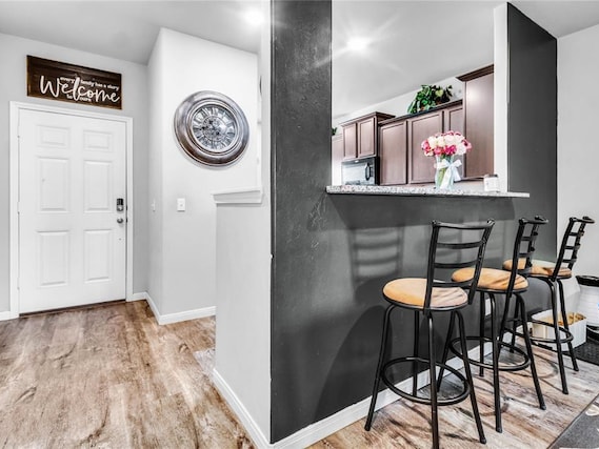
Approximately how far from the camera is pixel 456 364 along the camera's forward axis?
6.98ft

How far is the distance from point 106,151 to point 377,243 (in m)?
3.24

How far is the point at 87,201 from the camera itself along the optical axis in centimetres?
358

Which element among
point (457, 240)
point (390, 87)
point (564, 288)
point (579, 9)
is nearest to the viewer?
point (457, 240)

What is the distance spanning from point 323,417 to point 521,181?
8.01ft

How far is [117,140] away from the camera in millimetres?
3690

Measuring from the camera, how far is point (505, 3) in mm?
2623

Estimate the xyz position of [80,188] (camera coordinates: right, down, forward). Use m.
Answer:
(-2.22, -0.36, 3.54)

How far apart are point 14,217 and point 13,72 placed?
1347 mm

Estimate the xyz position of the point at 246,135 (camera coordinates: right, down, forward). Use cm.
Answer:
(-53, -91, 346)

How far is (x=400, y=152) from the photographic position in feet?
13.9

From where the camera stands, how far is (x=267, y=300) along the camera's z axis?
139cm

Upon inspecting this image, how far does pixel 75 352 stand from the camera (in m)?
2.46

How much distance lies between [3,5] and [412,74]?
3925 mm

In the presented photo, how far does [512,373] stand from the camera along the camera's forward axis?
6.77 ft

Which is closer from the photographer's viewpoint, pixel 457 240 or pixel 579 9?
pixel 457 240

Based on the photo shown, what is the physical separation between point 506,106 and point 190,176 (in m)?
2.75

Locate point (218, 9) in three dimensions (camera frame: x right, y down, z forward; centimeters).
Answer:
(-64, -170, 271)

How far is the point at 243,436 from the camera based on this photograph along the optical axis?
5.03 feet

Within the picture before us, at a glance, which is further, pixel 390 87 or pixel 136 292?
pixel 390 87

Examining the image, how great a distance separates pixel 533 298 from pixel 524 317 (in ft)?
4.15

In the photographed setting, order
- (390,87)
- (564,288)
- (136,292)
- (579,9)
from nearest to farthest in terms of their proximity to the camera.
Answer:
(579,9)
(564,288)
(136,292)
(390,87)

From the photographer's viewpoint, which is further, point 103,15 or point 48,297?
point 48,297
